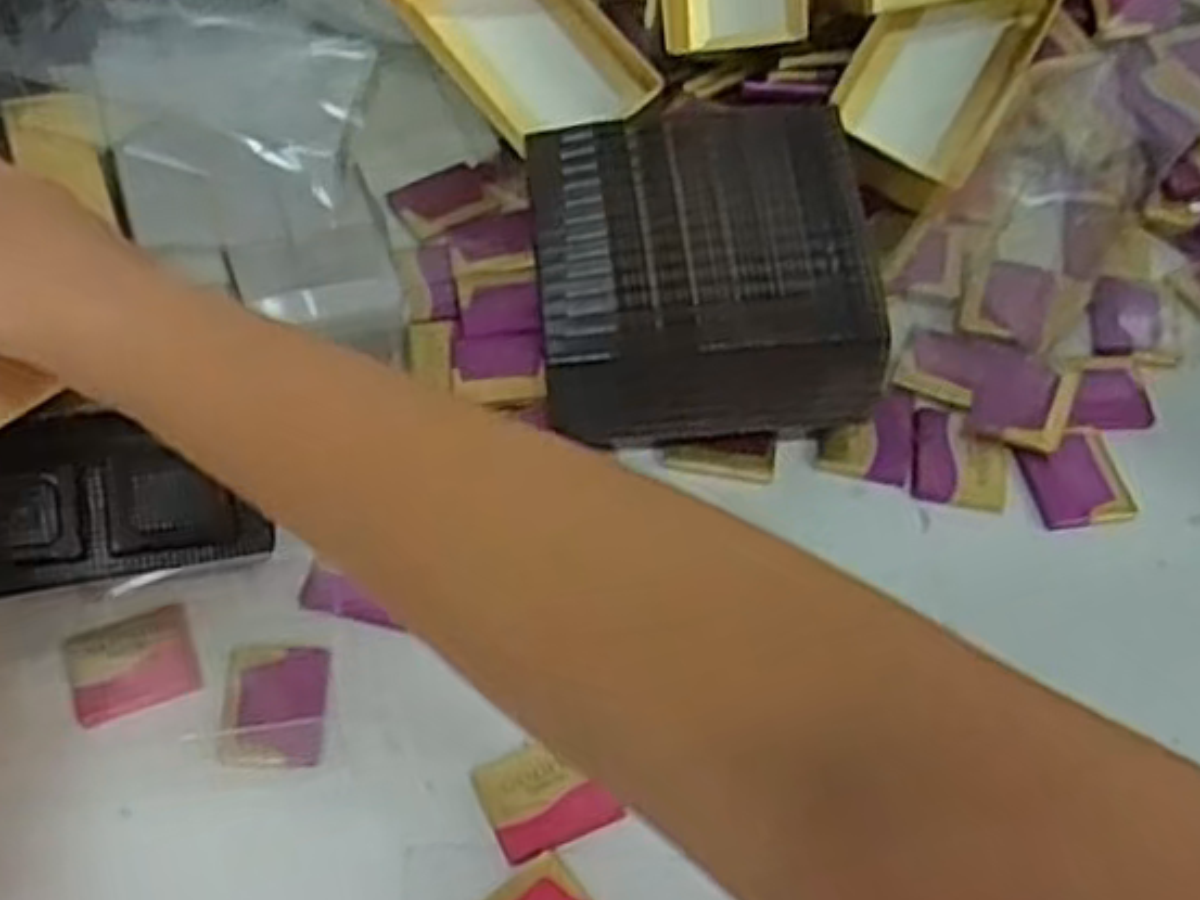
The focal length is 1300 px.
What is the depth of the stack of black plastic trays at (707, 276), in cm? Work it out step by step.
Endpoints: (536, 276), (879, 276)
True size ≈ 11.9 cm
Size in the image = 879 − 536 = 343 px
Depth = focal length × true size / size in the image = 1300 × 11.9 / 343 = 45.1 cm
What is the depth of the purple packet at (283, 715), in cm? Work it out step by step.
Endpoints: (276, 645), (276, 768)
True size ≈ 4.0 cm
Size in the image = 768 − 645 = 123 px
Depth = focal length × true size / size in the image = 1300 × 4.0 / 123 = 42.3 cm
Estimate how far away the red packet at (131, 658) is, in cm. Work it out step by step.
Endpoints: (68, 685), (194, 644)
True size ≈ 4.4 cm
Size in the image = √((194 − 68)² + (685 − 644)²) = 133 px
Depth = focal length × true size / size in the image = 1300 × 4.4 / 133 = 43.0 cm
